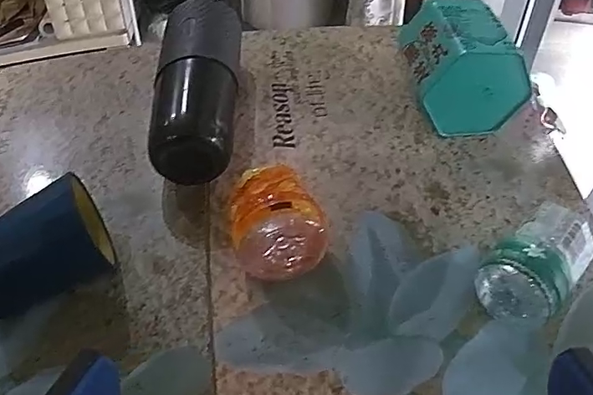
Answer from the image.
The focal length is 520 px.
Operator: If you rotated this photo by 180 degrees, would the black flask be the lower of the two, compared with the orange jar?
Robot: yes
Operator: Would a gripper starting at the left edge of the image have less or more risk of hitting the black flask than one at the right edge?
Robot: more
